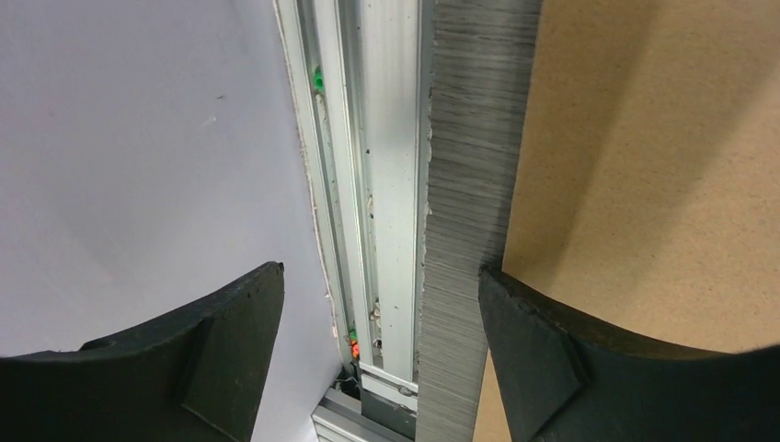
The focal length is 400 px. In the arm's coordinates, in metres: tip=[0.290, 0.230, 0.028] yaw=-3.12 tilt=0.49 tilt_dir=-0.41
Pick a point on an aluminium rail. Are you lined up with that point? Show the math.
Aluminium rail: pixel (386, 183)
Going straight down, the gripper lands at: (417, 221)
Gap right in the image: about -0.015 m
Gap up in the image: about 0.016 m
Image right, in the arm's axes = (cos(yaw), sin(yaw)) = (cos(-3.12), sin(-3.12)) = (-1.000, -0.022)
Image up, in the arm's axes = (-sin(yaw), cos(yaw)) = (0.022, -1.000)
Move = gap right * image right + gap up * image up = -0.015 * (-1.000, -0.022) + 0.016 * (0.022, -1.000) = (0.015, -0.016) m
Target = tip + move = (0.290, 0.230) + (0.015, -0.016) = (0.305, 0.214) m
Distance to move = sqrt(0.015^2 + (-0.016)^2) = 0.022 m
Lined up (within 0.02 m)? 0.022 >= 0.02, so no
